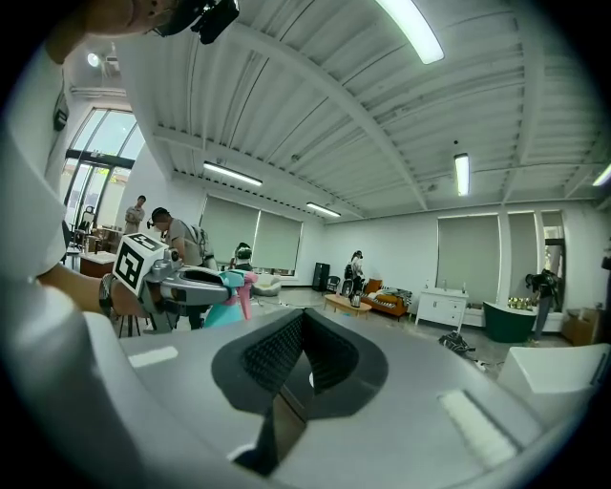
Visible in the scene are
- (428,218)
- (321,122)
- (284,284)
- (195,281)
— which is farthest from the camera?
(284,284)

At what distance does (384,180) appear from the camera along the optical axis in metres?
2.593

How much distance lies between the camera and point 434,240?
9.592ft

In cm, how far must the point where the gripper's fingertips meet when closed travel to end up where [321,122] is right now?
215.4

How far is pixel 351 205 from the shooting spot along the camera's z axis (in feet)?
13.445

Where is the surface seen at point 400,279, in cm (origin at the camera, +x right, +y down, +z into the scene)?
(257.2, 105.3, 343.6)

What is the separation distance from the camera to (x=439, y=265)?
9.003 ft

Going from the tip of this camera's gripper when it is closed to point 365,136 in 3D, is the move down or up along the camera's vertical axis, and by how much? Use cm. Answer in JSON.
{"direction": "up", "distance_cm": 147.7}

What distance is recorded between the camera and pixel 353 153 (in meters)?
2.031

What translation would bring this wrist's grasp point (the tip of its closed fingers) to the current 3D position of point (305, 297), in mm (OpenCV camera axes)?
(21, 1652, 4039)

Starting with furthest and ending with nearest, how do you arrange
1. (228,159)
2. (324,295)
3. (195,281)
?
(324,295), (228,159), (195,281)

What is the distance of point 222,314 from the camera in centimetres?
19.0

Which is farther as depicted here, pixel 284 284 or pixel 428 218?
pixel 284 284

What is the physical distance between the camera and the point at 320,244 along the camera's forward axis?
19.550 ft

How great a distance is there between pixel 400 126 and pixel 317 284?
5.059m

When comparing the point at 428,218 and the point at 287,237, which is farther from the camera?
the point at 287,237

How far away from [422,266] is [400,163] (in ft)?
8.906

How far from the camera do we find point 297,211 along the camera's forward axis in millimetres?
5366

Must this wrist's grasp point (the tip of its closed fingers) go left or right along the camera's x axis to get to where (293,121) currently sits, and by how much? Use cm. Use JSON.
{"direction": "left", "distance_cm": 15.1}

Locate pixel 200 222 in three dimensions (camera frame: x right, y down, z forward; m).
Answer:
(-3.084, -0.545, 3.707)

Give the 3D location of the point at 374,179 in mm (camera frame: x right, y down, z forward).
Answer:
(1384, -1230, 2603)

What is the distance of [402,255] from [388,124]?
10.778 feet

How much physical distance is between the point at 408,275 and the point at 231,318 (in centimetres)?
426.8

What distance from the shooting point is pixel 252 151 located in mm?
2266

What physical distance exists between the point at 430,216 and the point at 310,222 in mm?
4036

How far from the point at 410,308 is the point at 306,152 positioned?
4236 millimetres

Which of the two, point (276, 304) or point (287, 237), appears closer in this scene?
point (276, 304)
